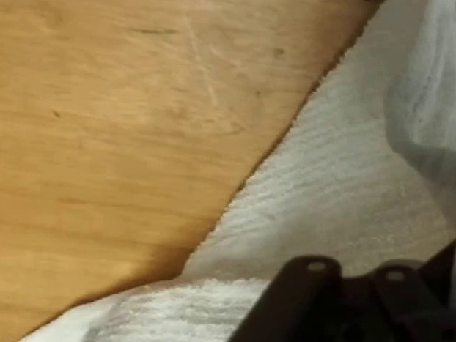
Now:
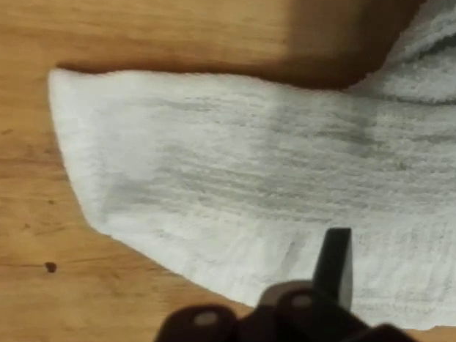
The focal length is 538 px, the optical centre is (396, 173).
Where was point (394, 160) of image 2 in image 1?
out of view
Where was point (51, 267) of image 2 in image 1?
out of view
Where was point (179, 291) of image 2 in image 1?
out of view
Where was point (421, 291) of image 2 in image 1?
out of view
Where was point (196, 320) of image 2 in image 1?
on the gripper
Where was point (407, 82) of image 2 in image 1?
out of view
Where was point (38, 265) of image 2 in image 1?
out of view
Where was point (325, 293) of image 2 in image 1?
on the gripper
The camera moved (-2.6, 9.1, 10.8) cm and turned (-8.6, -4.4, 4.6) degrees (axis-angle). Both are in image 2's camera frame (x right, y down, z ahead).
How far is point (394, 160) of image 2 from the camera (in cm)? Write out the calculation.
Match in image 1: out of view, so can't triangulate
Depth by eye ≈ 22.2 cm
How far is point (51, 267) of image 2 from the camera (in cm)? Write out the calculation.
Match in image 1: out of view, so can't triangulate
Depth by eye ≈ 25.3 cm
